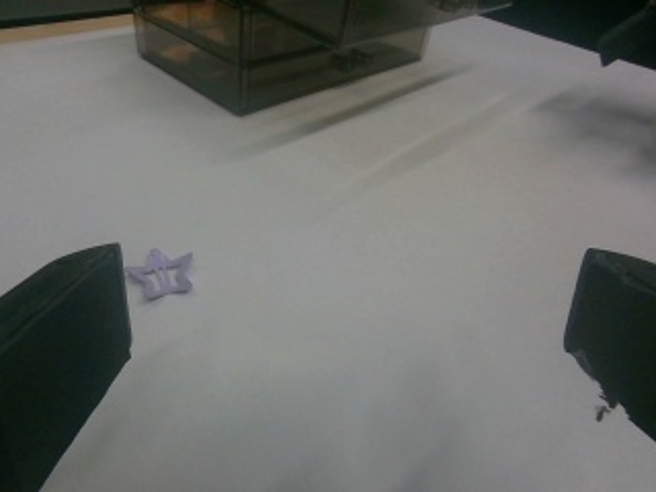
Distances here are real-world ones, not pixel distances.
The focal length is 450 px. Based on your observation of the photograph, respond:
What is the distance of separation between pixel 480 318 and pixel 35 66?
1.163 ft

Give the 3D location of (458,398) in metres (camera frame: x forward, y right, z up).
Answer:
(0.168, 0.048, -0.057)

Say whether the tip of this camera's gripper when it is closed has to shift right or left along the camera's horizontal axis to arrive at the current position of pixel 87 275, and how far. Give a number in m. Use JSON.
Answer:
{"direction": "left", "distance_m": 0.044}

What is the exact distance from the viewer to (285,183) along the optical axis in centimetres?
25.5

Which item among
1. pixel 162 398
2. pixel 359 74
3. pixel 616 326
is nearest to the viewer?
pixel 616 326

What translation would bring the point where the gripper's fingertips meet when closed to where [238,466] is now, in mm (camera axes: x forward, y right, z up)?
(24, -32, -61)

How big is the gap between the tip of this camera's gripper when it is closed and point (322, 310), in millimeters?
79

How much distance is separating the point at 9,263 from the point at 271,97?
0.202 meters

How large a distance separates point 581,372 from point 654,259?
0.361ft

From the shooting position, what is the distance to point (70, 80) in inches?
12.28

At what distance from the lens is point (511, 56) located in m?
0.494

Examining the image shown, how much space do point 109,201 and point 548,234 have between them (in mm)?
238

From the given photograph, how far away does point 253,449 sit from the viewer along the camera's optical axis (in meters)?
0.142

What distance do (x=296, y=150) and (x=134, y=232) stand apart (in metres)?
0.119

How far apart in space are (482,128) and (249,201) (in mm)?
207

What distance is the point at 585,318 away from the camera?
0.083 metres

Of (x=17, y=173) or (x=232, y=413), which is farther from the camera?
(x=17, y=173)

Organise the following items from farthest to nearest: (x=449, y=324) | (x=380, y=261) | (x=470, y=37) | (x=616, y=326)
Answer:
1. (x=470, y=37)
2. (x=380, y=261)
3. (x=449, y=324)
4. (x=616, y=326)

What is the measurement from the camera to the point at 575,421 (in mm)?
169

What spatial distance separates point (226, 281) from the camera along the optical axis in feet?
0.634

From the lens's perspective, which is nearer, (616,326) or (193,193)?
(616,326)

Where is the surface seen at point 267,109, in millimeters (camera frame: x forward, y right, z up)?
(320, -44, 99)

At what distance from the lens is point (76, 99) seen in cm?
29.3

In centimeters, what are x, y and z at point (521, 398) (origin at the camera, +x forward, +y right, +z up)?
(17.2, 7.3, -5.8)

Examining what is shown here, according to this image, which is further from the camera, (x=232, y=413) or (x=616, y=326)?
(x=232, y=413)

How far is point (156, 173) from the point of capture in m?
0.245

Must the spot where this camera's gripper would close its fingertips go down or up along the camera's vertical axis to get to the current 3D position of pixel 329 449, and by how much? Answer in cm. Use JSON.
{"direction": "down", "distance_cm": 6.0}
